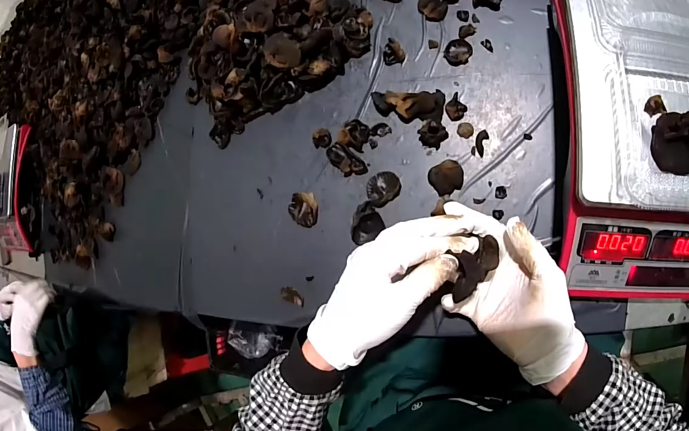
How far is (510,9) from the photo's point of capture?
358 mm

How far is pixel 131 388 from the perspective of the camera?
0.816 metres

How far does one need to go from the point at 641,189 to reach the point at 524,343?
0.159m

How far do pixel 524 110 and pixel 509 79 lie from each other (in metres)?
0.039

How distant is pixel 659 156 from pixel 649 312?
0.651 feet

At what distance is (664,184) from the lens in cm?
21.4

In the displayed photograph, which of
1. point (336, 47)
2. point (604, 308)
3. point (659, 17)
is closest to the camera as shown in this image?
point (659, 17)

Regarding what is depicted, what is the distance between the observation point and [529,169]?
35.3 cm

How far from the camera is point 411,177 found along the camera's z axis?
39.5cm

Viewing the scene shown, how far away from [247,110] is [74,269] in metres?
0.522

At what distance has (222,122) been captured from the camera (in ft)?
1.498

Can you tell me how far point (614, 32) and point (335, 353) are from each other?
1.178 feet

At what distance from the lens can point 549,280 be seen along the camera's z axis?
0.259m

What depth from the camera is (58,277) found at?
25.35 inches

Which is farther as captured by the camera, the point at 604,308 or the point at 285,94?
the point at 285,94

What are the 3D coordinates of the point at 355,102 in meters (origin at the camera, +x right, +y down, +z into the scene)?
(0.012, -0.131, 0.420)

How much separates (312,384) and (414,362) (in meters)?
0.166

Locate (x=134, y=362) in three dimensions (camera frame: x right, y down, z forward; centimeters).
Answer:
(-56.9, 38.8, 83.5)

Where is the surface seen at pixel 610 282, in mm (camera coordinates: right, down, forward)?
(247, 63, 283)

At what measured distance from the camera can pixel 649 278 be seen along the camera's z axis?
26.6 centimetres

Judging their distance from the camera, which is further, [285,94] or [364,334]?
[285,94]

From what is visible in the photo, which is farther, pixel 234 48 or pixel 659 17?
pixel 234 48

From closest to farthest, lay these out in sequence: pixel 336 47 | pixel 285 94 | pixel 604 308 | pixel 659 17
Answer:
pixel 659 17 < pixel 604 308 < pixel 336 47 < pixel 285 94
